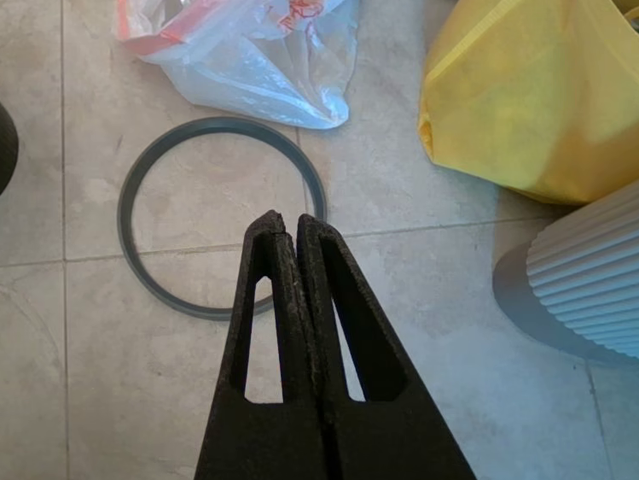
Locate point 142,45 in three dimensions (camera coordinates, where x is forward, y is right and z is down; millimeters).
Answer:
(593, -199, -217)

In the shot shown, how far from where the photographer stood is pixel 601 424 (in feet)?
2.183

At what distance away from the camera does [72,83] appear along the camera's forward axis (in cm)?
69.1

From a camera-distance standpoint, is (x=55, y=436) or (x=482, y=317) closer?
(x=55, y=436)

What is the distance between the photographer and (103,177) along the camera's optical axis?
0.669m

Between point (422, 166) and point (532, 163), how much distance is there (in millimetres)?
148

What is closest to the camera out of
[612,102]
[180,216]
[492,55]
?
[612,102]

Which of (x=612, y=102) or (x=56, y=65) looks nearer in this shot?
(x=612, y=102)

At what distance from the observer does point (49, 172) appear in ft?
2.173

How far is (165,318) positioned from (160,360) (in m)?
0.050

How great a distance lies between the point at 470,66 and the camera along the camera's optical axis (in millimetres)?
613

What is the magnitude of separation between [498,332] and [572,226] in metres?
0.190

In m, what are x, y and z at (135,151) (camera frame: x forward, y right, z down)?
(0.680, -0.238, -0.113)

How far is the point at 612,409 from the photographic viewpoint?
67.1cm

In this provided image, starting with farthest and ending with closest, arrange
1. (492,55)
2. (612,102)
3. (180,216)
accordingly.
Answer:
1. (180,216)
2. (492,55)
3. (612,102)

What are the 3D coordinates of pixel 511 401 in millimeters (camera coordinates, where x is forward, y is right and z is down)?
(660, 220, 188)

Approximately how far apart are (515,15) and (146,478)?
24.25 inches

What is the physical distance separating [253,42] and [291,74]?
6.5 centimetres

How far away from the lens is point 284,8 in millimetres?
592

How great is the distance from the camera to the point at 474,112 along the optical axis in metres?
0.623

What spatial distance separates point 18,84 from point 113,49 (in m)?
0.135

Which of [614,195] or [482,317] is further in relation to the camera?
[482,317]

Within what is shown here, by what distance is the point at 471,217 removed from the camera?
70.7cm
